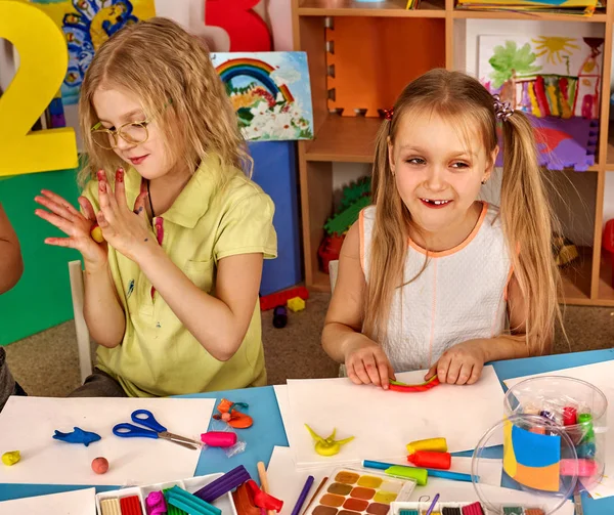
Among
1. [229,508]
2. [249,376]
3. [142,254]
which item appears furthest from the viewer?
[249,376]

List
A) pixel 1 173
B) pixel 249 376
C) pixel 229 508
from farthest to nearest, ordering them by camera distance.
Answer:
pixel 1 173
pixel 249 376
pixel 229 508

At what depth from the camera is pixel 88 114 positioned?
1.44 m

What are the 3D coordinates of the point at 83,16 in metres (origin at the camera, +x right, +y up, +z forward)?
(-0.69, 0.74, 2.67)

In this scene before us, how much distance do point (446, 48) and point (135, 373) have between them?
1.40 metres

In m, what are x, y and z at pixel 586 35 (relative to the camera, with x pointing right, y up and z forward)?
(0.84, 0.66, 2.59)

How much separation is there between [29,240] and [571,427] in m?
1.94

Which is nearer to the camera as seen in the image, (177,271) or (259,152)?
(177,271)

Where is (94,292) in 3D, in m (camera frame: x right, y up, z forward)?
(-0.36, -0.06, 1.45)

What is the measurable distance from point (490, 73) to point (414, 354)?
1432 mm

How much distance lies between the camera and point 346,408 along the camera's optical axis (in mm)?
1143

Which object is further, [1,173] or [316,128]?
[316,128]

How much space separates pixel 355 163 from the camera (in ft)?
9.66

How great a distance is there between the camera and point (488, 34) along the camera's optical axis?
2.67 metres

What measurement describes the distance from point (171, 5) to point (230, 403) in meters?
1.94

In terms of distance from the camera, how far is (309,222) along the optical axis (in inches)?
107

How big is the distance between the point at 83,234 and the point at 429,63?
1733 mm

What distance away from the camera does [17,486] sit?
40.2 inches

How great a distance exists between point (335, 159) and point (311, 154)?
8 cm

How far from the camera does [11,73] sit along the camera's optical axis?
8.48 feet

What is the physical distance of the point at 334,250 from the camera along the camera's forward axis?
9.18ft

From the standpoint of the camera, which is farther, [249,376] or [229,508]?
[249,376]

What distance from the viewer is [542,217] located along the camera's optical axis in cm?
144
